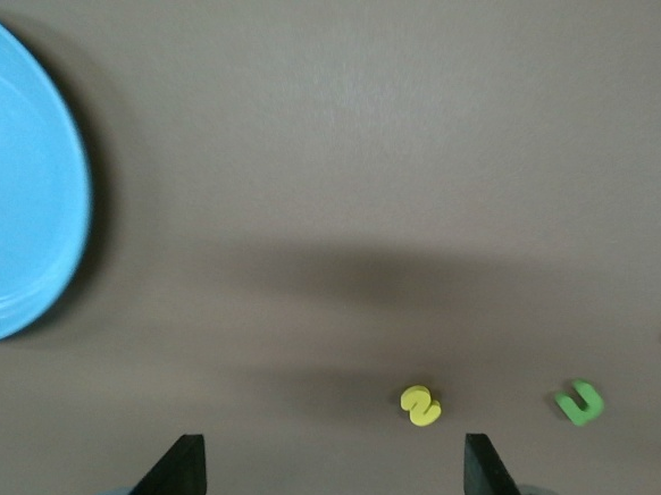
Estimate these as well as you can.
State whether the blue plate at <43, 178> appears left or right of the gripper.
left

How much further along its pointing direction must the tool tip go to reach the level of the blue plate at <43, 178>, in centimeters?
9.7 cm

Do the fingers need to come up or go down in the wrist cam's view to aim at the blue plate at <43, 178>?
up

